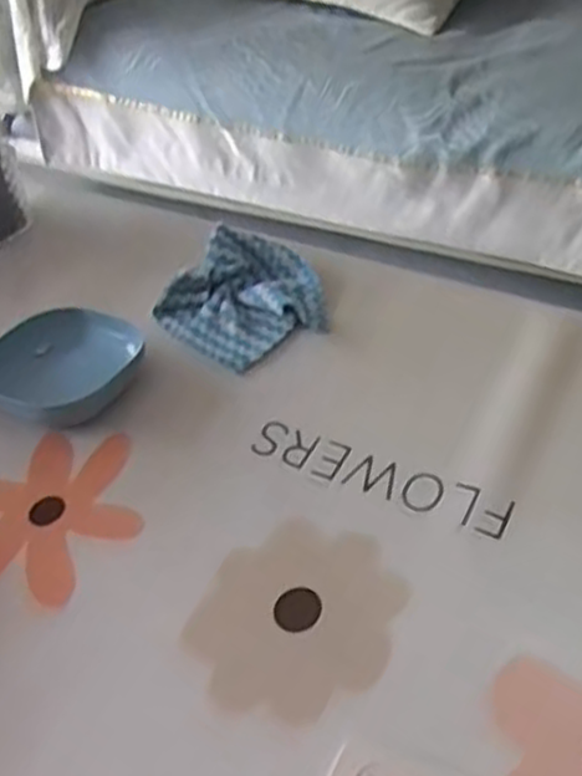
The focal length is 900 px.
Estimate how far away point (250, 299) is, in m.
0.841
